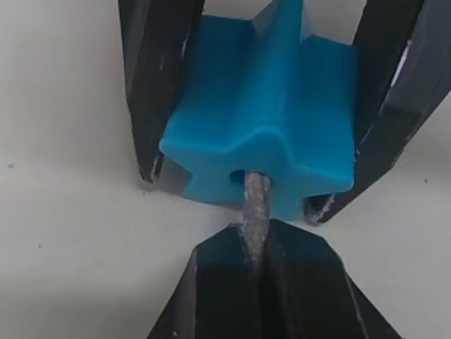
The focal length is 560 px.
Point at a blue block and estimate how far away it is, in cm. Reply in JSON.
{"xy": [268, 100], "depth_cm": 8.6}
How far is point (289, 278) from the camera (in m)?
0.073
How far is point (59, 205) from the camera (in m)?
0.104
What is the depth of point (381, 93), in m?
0.088
